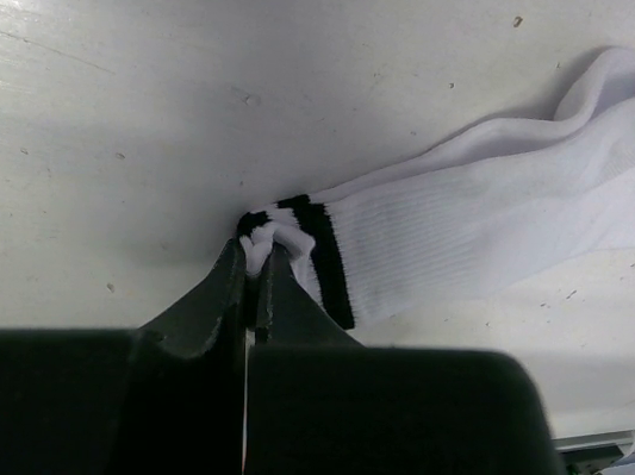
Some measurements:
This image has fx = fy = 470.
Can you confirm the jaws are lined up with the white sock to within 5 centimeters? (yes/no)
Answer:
No
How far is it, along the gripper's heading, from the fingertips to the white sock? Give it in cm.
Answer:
2
